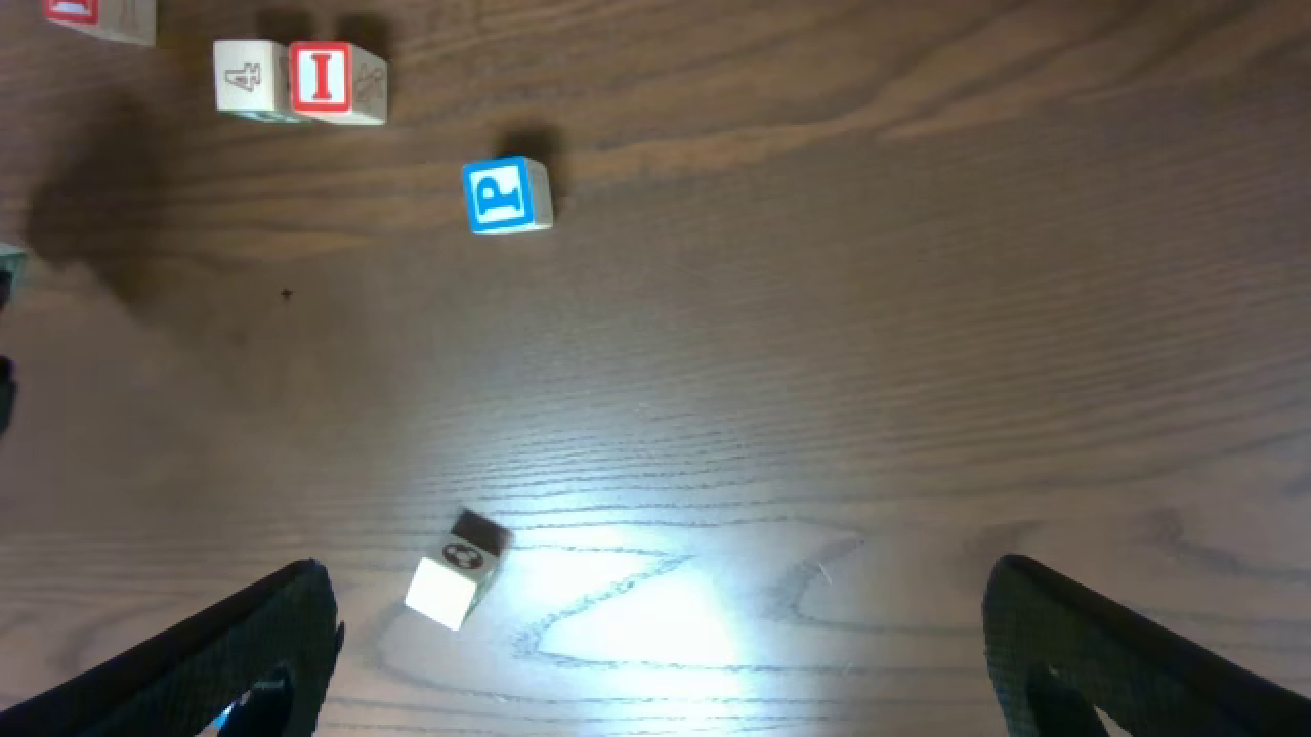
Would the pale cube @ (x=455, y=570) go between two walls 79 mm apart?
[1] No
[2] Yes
2
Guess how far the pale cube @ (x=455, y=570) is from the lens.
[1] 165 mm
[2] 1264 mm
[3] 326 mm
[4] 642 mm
3
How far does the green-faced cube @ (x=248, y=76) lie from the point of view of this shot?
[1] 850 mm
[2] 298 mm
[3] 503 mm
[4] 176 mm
2
